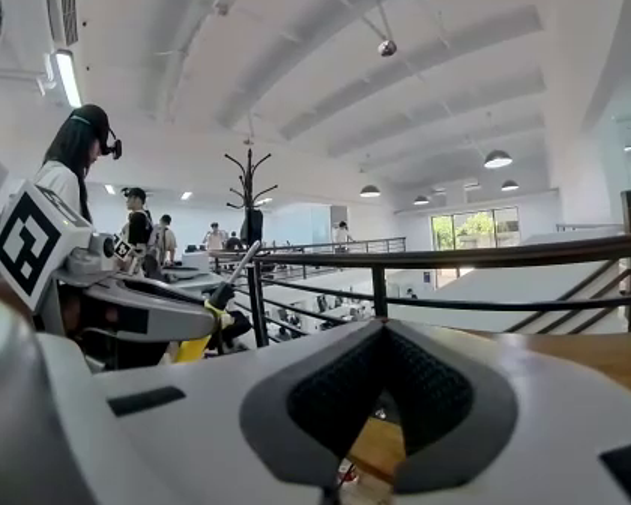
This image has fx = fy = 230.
Query: the spot at (474, 98) or the spot at (179, 149) nearer to camera
Result: The spot at (474, 98).
Query: distance from camera to the spot at (409, 136)? A rough figure will do.
Result: Approximately 4.7 m.
Query: Which of the two, the spot at (350, 77) or the spot at (277, 140), is further from the camera?
Result: The spot at (277, 140).
Query: Not the pixel distance, the real one: how far is the spot at (286, 87) from the spot at (277, 140)? A rough figure will do.
Result: Approximately 1.8 m.
